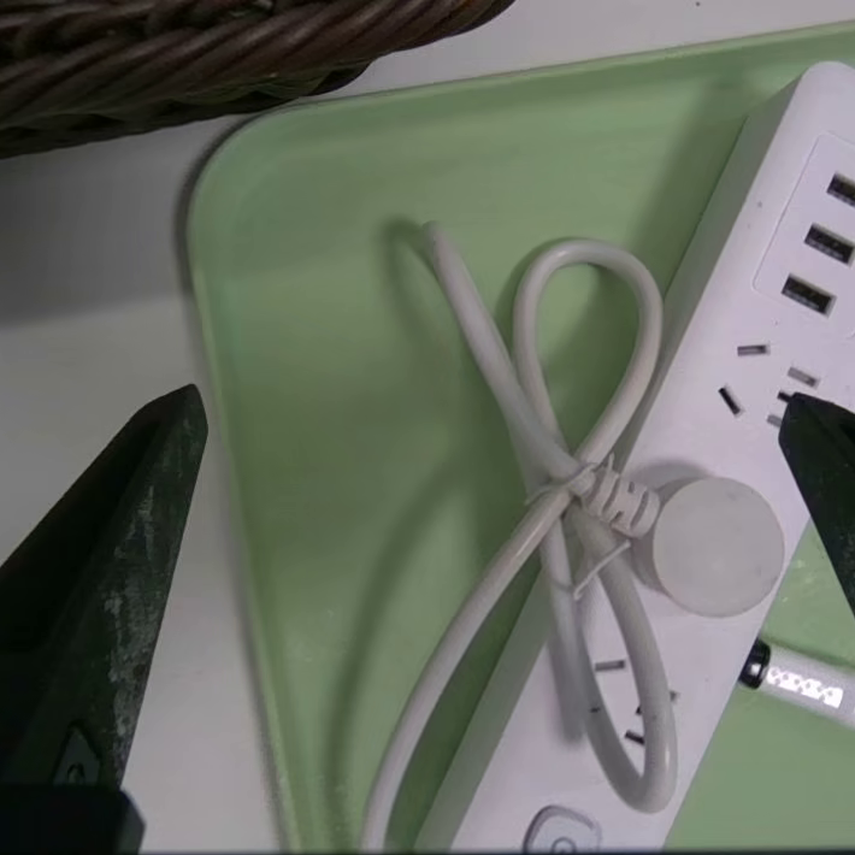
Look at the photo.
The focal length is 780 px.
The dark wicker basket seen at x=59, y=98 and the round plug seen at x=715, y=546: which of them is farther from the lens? the round plug
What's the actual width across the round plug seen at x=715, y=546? 1.2 inches
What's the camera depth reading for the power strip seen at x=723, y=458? 7.4 inches
